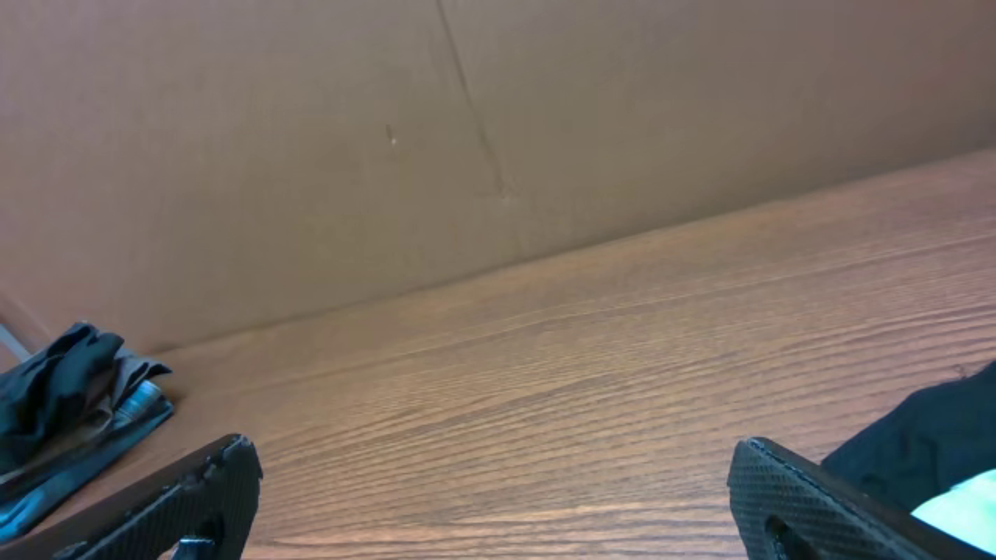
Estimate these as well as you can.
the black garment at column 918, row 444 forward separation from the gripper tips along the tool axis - 5 inches
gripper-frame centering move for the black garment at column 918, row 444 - 8 inches to the right, 4 inches down
